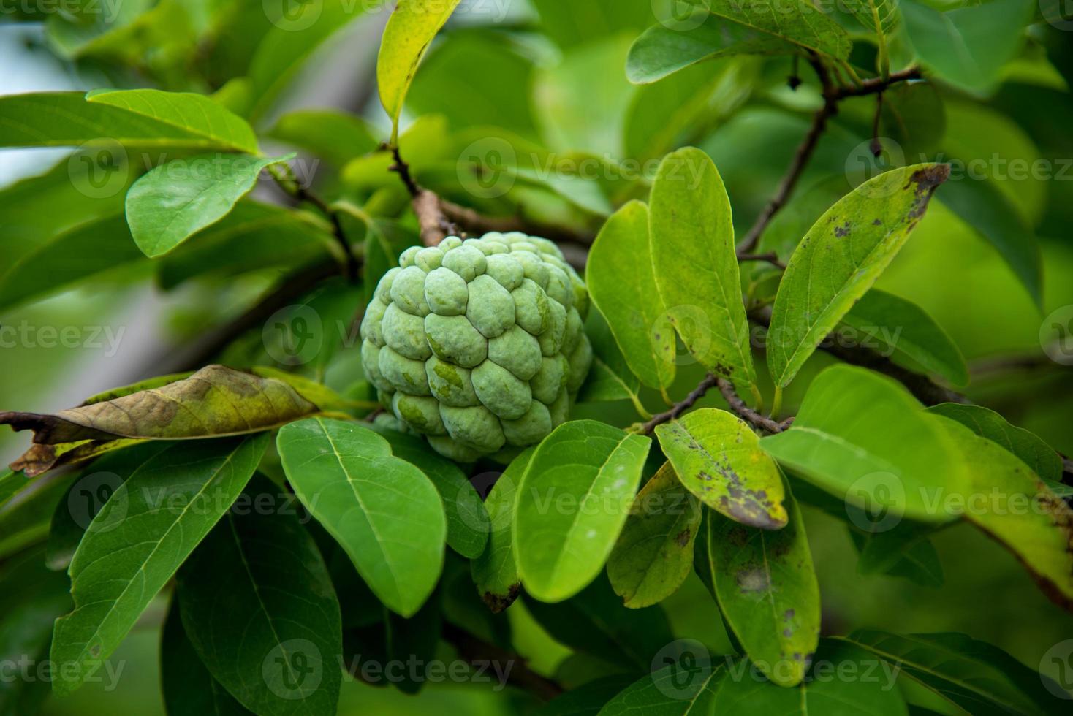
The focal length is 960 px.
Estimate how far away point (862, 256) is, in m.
0.292
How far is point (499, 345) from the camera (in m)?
0.313
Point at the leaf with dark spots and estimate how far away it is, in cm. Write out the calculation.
Position in the image: (845, 261)
Edges: (767, 364), (919, 164)
Span in the image = sqrt((919 - 767)^2 + (364 - 164)^2) = 251 px
Real span: about 7.7 cm
Distance from the camera = focal length * real span / span in the image = 960 * 7.7 / 251 = 29.5 cm
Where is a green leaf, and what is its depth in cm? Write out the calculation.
Position in the image: (146, 545)
Edges: (54, 690), (262, 433)
Span in the image = sqrt((262 - 54)^2 + (690 - 433)^2) = 331 px
Real span: about 10.3 cm
Distance from the camera = focal length * real span / span in the image = 960 * 10.3 / 331 = 29.9 cm
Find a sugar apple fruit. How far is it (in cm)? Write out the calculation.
Position in the image: (477, 342)
Edges: (381, 391), (585, 288)
Span in the image = sqrt((585 - 381)^2 + (391 - 288)^2) = 229 px
Real span: about 7.6 cm
Distance from the camera = focal length * real span / span in the image = 960 * 7.6 / 229 = 31.9 cm
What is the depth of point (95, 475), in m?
0.329
